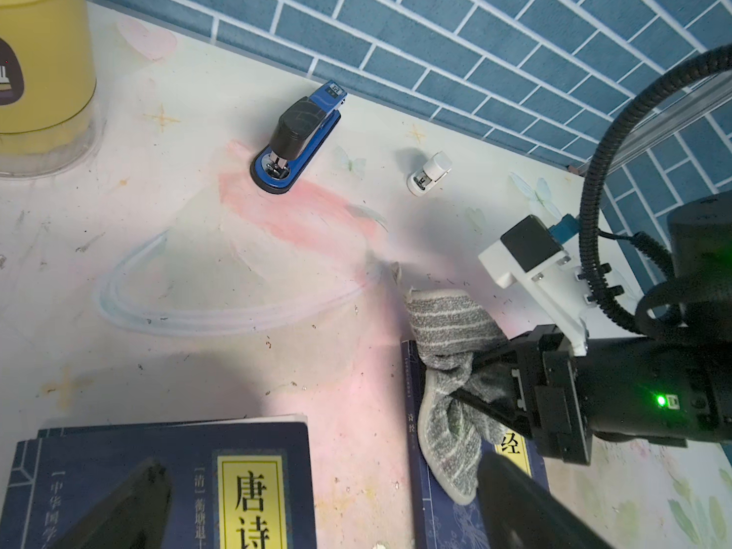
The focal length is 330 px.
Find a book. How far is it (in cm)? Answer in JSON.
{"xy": [203, 484], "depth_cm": 14.7}
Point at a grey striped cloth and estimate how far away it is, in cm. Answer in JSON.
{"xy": [454, 327], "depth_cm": 25.9}
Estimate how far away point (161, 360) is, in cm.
21.6
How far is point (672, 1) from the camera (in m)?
0.414
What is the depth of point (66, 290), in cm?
21.1
